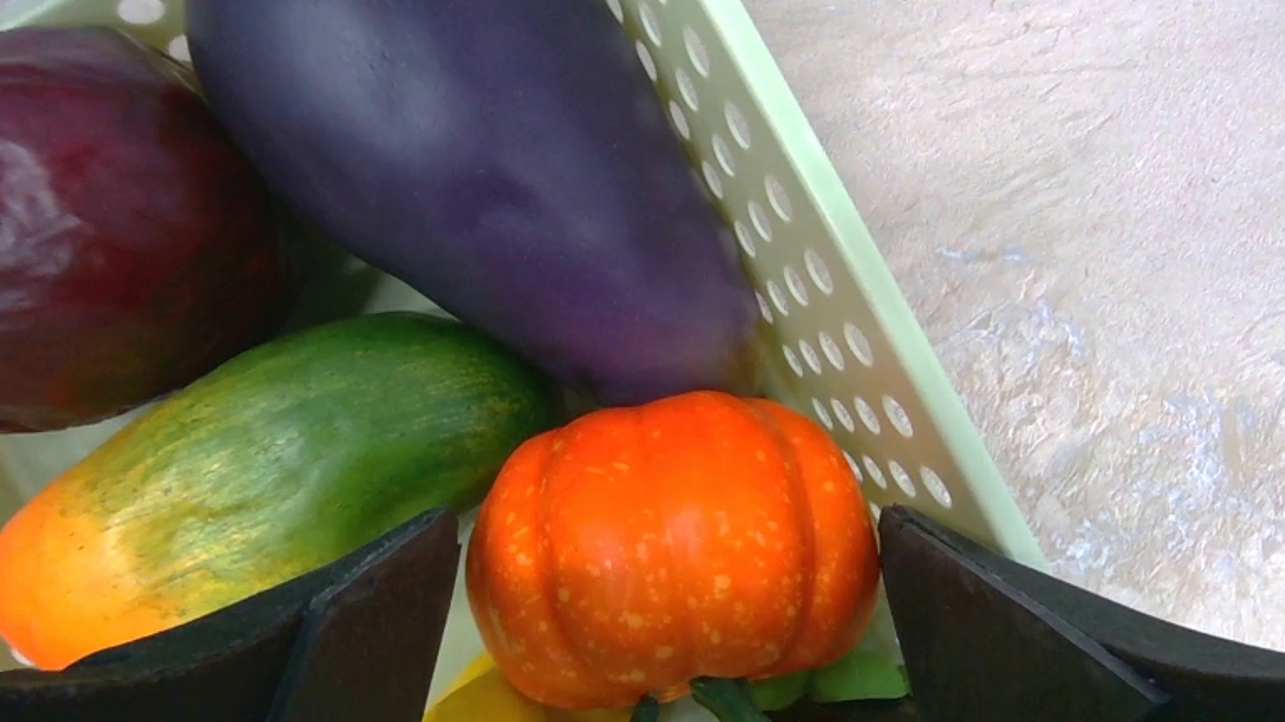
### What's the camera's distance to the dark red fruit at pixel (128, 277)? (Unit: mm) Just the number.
133

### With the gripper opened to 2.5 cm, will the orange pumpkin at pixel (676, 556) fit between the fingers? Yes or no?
no

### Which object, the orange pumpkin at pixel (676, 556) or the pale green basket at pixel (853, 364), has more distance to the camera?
pale green basket

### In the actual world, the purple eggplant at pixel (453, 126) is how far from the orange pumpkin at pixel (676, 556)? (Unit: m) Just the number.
0.08

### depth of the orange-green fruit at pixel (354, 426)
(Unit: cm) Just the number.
14

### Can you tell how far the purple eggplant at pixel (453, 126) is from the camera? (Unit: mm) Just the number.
128

